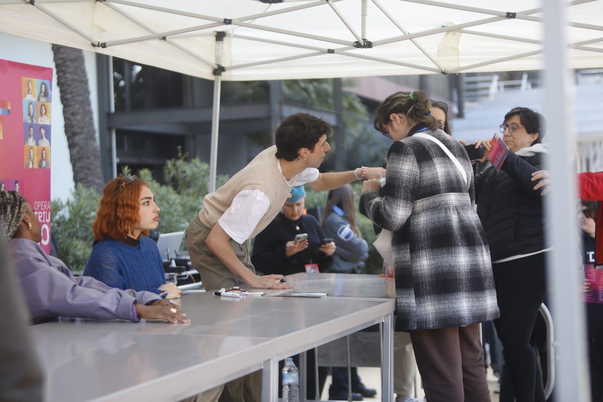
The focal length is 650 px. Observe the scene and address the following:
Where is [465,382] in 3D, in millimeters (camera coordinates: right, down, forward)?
(698, 774, 2760)

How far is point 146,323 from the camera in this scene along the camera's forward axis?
206 cm

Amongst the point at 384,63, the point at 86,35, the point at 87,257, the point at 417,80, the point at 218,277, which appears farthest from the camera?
the point at 417,80

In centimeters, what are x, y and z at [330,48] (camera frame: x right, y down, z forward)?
(20, -106, 450)

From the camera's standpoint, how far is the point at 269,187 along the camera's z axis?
2.86 metres

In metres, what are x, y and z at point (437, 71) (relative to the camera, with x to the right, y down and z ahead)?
(0.94, -0.89, 4.46)

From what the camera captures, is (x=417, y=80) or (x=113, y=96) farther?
(x=417, y=80)

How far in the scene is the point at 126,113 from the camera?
977cm

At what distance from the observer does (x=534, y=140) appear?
131 inches

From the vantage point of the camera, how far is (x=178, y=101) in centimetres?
1211

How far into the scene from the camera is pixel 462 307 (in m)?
2.52

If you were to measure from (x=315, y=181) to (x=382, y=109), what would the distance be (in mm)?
963

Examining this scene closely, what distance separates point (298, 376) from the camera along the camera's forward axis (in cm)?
384

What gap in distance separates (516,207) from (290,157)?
1.10 metres

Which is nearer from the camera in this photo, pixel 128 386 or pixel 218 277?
pixel 128 386

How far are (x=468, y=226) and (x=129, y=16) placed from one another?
97.9 inches

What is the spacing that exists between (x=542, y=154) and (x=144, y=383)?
2504 mm

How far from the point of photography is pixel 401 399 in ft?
12.3

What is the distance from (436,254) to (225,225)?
912mm

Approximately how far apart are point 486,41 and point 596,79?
45.0 feet

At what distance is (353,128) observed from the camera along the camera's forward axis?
48.2ft

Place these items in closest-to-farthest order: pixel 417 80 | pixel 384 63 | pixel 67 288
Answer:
pixel 67 288 < pixel 384 63 < pixel 417 80

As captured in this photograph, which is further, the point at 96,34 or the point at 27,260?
the point at 96,34
